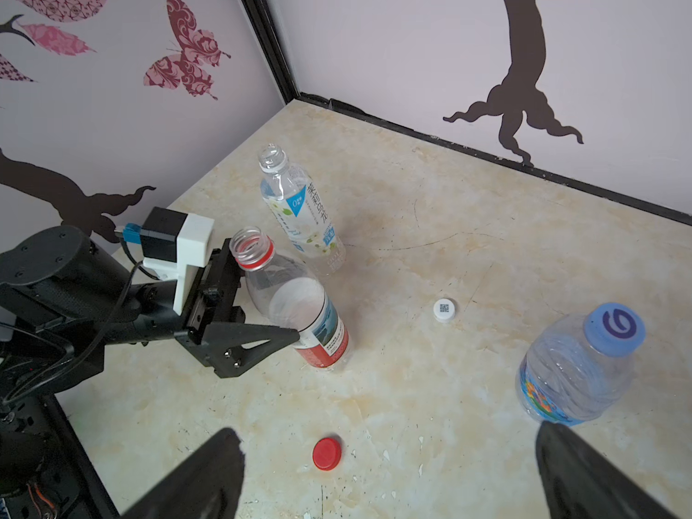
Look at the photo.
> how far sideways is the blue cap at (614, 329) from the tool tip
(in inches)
Estimate: 5.7 inches to the right.
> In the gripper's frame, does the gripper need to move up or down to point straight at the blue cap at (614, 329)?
In the end effector's frame, pointing straight at the blue cap at (614, 329) requires the gripper to move down.
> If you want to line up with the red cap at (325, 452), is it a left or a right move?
It's left for the red cap at (325, 452).
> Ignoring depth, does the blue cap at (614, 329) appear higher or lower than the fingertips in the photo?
The blue cap at (614, 329) is higher in the photo.
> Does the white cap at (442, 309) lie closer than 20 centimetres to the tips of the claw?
No.
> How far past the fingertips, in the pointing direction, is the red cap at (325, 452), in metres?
Still 0.168 metres.
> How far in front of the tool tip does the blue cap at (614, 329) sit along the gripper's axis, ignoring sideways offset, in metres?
That'd be 0.102 metres.
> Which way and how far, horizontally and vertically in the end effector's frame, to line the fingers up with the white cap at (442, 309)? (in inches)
The gripper should go 2.7 inches to the right and 6.0 inches down.
